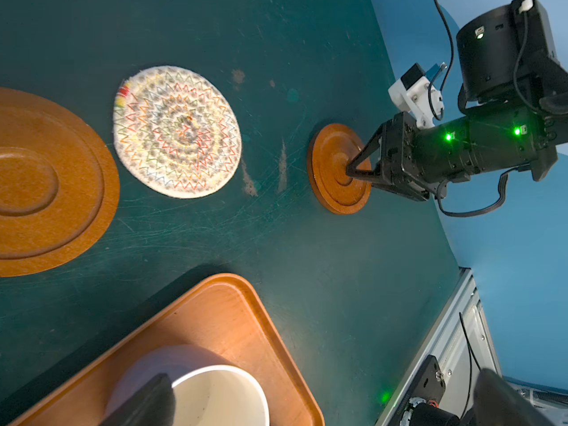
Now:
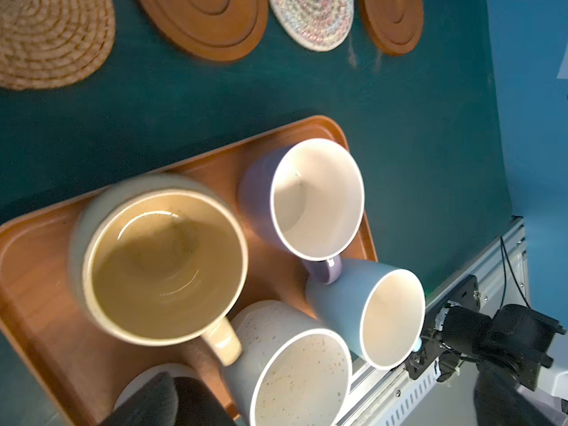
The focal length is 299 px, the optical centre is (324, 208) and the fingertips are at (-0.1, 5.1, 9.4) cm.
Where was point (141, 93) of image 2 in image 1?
out of view
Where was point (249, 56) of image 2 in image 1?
[101, 239]
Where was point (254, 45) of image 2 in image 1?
[106, 225]
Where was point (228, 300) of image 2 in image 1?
out of view
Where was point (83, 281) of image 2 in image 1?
out of view
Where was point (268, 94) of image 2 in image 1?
[140, 270]
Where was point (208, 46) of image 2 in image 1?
[29, 257]
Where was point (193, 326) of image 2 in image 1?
out of view
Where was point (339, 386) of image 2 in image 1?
out of view
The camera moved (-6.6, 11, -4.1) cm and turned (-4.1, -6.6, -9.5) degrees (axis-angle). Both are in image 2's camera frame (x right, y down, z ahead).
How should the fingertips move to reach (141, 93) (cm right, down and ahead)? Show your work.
In image 1: out of view, so can't triangulate
Depth ≈ 23.0 cm
Right of the camera ≈ -14.1 cm
Down from the camera ≈ -8.4 cm
Offset = (right, down, depth) − fingertips = (-14.1, -8.4, 23.0) − (-0.1, 5.1, 9.4) = (-14.0, -13.5, 13.6) cm
Between the fingers? no
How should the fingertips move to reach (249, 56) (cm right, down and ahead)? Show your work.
In image 1: (101, 239)
Lens distortion: small, but non-square pixels can throw off triangulation
Depth ≈ 27.7 cm
Right of the camera ≈ -7.0 cm
Down from the camera ≈ -13.2 cm
Offset = (right, down, depth) − fingertips = (-7.0, -13.2, 27.7) − (-0.1, 5.1, 9.4) = (-6.9, -18.3, 18.3) cm
Between the fingers? no
